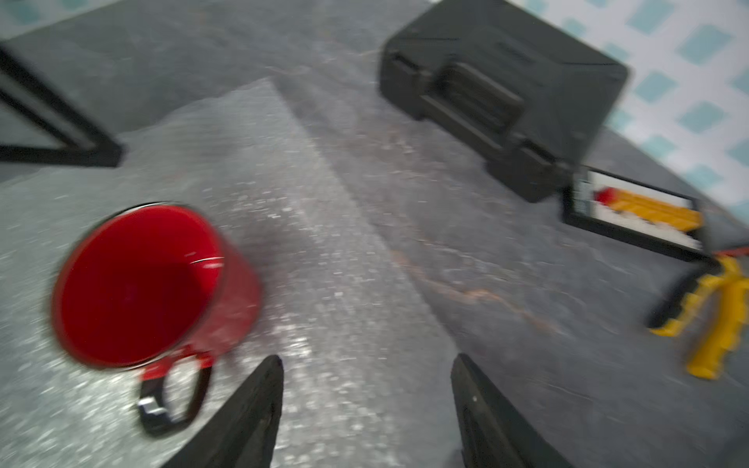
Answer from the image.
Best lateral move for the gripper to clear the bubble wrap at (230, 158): right.
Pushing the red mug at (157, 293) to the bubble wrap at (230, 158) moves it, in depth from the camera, farther
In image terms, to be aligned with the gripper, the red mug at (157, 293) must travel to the right.
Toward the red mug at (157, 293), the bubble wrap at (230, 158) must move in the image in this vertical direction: down.
